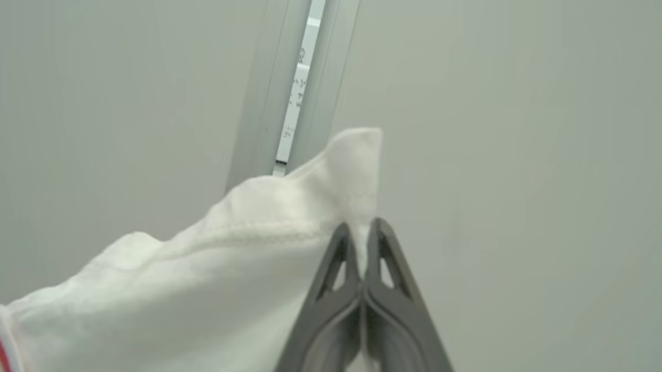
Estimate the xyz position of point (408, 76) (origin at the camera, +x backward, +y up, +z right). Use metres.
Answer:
(-0.416, 0.104, 0.073)

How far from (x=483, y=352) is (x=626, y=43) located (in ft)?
1.05

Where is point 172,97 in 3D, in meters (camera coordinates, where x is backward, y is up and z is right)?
(-0.421, 0.084, -0.150)

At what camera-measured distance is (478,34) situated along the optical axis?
0.41 meters

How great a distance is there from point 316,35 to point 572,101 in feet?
0.82

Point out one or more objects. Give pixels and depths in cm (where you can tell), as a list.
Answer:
- garment (178,342)
- rail (311,22): 42.1 cm

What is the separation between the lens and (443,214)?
0.41 m

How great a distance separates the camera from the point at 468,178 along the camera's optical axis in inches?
16.08

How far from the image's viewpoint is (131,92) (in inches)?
16.60

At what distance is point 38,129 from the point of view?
1.387 ft

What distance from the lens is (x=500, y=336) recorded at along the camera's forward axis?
15.70 inches

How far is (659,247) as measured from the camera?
1.292 feet

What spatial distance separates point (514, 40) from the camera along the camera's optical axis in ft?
1.35

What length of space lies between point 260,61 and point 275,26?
0.120ft

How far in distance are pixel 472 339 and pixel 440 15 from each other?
307 mm
